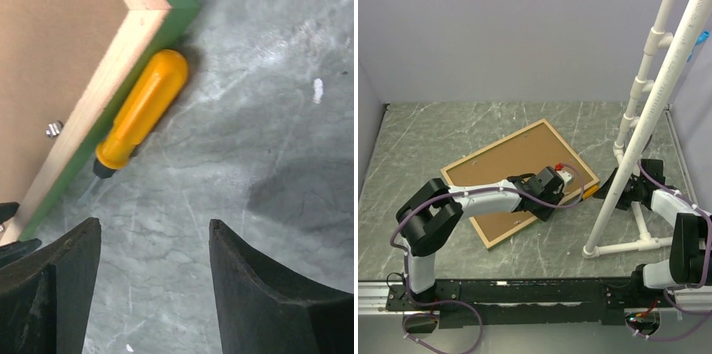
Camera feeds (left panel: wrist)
[request] How far apart are the jaw tips and the small metal clip at <55, 127>?
[reply] 10.5 centimeters.
